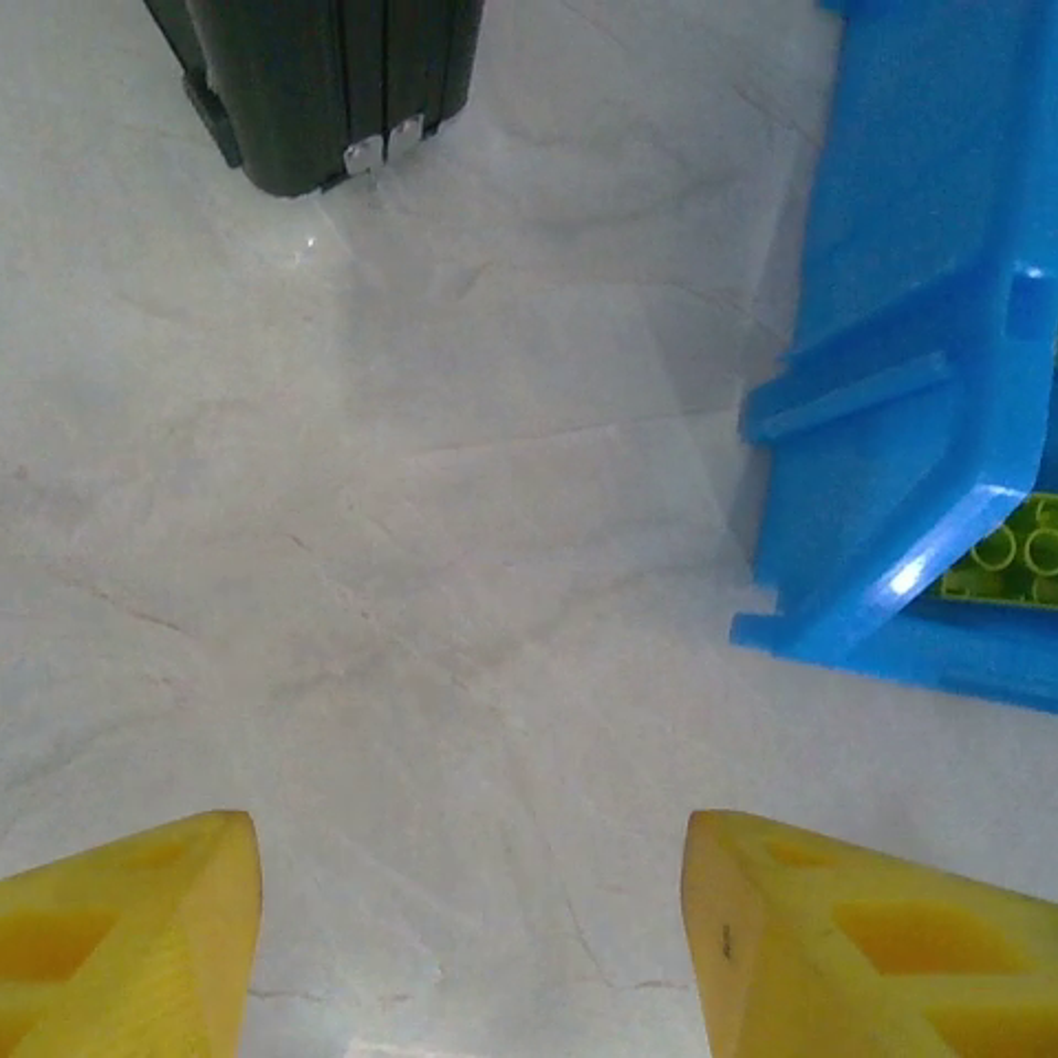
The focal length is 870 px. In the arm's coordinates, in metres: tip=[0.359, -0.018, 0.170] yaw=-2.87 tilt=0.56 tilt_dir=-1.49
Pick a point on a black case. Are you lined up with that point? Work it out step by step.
Black case: at (311, 93)
Spot straight below the gripper: (402, 708)
Gap right in the image ≈ -0.022 m
Gap up in the image ≈ 0.136 m
Image right, in the arm's axes = (cos(yaw), sin(yaw)) = (cos(-2.87), sin(-2.87)) = (-0.963, -0.268)
Image up, in the arm's axes = (-sin(yaw), cos(yaw)) = (0.268, -0.963)
Move = gap right · image right + gap up · image up = -0.022 · (-0.963, -0.268) + 0.136 · (0.268, -0.963) = (0.058, -0.125) m
New position = tip + move = (0.359, -0.018) + (0.058, -0.125) = (0.417, -0.143) m
Length of the move = √(0.058² + (-0.125)²) = 0.138 m
Lined up (within 0.02 m)? 0.138 ≥ 0.02, so no
